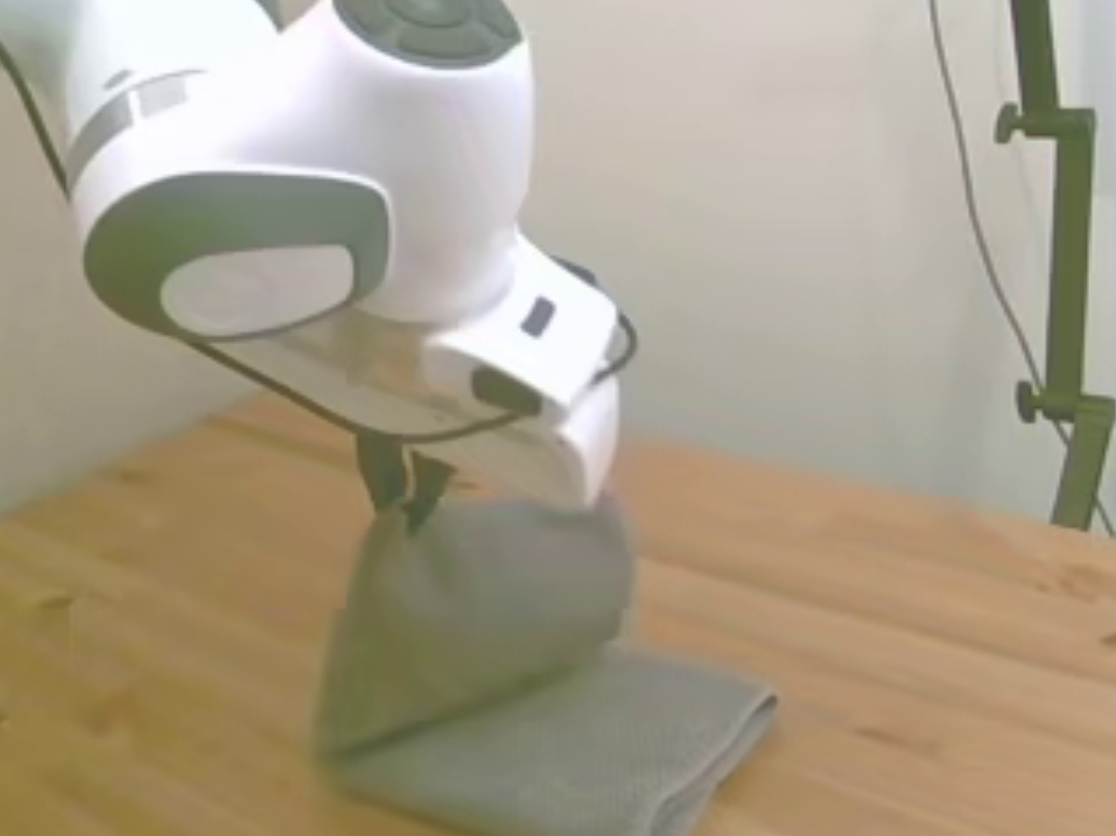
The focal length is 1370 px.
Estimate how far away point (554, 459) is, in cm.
62.6
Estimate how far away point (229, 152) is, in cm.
48.2
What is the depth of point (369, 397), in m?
0.651
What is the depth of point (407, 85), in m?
0.482
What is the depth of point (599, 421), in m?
0.611
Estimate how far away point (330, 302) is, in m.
0.517
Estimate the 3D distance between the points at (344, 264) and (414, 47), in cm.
8.5
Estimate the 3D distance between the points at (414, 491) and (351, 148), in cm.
26.7
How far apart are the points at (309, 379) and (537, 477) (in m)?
0.119
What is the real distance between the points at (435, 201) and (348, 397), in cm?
17.6
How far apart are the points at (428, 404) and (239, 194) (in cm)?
19.2
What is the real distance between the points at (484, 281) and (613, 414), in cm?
10.7
